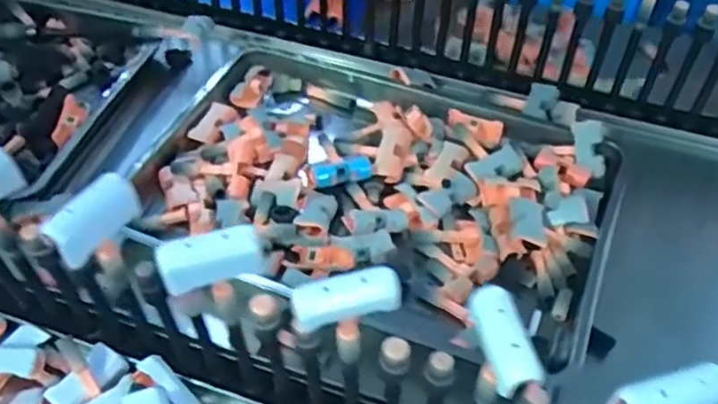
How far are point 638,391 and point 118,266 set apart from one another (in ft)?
1.47

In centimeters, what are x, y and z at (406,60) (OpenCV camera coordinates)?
(7.9, -23.5, 114.4)

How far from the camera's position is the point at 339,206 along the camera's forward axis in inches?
34.65

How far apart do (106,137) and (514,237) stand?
0.62 m

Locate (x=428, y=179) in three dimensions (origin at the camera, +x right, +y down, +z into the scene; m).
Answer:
(0.094, -0.030, 0.916)

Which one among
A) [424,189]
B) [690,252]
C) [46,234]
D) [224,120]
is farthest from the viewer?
[690,252]

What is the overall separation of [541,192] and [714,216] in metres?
0.40

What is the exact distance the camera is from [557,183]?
89.6 centimetres

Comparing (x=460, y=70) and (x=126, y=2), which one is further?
(x=126, y=2)

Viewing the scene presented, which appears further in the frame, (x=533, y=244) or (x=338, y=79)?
(x=338, y=79)

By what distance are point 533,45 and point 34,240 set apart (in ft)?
2.62

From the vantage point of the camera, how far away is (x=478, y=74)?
1138 mm

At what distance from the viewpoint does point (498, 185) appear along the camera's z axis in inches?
34.94

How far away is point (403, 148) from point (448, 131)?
0.292 ft

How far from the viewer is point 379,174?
0.89 meters

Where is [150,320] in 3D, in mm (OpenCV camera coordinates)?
(-214, 121, 698)

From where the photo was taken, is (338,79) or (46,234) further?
(338,79)

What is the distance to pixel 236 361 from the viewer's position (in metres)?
0.71

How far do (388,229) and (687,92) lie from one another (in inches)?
20.01

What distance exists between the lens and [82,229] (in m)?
0.56

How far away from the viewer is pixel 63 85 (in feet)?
3.58

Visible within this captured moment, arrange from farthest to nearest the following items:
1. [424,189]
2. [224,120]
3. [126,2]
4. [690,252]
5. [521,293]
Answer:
[126,2], [690,252], [224,120], [424,189], [521,293]

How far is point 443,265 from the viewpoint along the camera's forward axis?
2.667 ft
